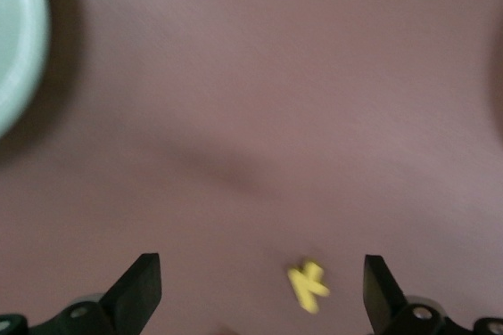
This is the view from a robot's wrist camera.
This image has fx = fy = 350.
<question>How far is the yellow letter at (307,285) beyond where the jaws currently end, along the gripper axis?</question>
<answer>about 3.3 inches</answer>
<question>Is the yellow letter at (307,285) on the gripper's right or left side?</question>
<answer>right</answer>
